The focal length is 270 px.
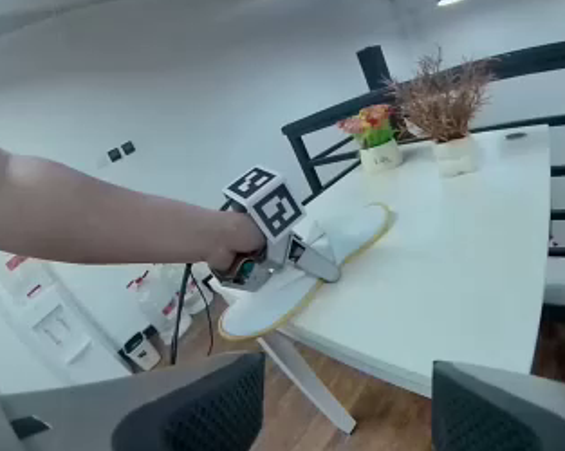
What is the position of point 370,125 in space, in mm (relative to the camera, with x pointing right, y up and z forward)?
(246, 295, 735)

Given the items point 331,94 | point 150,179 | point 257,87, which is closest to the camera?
point 150,179

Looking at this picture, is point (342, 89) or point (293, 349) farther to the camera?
point (342, 89)

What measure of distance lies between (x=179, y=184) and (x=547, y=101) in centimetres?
552.9

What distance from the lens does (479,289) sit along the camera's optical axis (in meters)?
0.26

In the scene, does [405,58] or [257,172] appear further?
[405,58]

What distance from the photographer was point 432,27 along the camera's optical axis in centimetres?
408.0

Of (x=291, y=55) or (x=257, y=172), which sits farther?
(x=291, y=55)

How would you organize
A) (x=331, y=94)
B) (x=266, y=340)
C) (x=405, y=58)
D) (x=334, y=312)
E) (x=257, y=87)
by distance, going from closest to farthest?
1. (x=334, y=312)
2. (x=266, y=340)
3. (x=257, y=87)
4. (x=331, y=94)
5. (x=405, y=58)

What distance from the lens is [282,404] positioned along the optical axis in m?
1.17

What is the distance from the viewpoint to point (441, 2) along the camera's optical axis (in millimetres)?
3190

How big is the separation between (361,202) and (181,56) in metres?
2.71

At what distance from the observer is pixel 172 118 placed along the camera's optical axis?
251.1 centimetres

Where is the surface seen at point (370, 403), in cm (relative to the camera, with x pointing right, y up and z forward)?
(32.1, -72.4, 93.9)

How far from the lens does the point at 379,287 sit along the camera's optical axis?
367 millimetres

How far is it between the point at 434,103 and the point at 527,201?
27.1cm

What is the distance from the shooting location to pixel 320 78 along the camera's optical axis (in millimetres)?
3470

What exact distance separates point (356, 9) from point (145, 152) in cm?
401.6

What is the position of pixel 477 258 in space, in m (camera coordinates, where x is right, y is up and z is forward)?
(0.259, -0.046, 0.303)

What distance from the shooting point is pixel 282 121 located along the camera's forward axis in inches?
125.52

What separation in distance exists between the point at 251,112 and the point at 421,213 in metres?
2.83

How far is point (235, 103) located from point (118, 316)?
229.8cm

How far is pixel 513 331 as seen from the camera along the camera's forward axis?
193 millimetres
